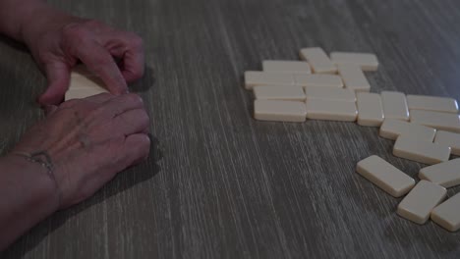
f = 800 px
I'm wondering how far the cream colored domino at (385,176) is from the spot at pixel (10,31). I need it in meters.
about 0.361 meters
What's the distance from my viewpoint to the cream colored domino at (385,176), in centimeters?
about 62.1 centimeters
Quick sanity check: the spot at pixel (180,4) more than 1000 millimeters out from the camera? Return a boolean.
false
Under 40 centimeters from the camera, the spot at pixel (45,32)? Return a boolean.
false
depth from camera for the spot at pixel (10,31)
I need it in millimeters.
about 729 millimeters
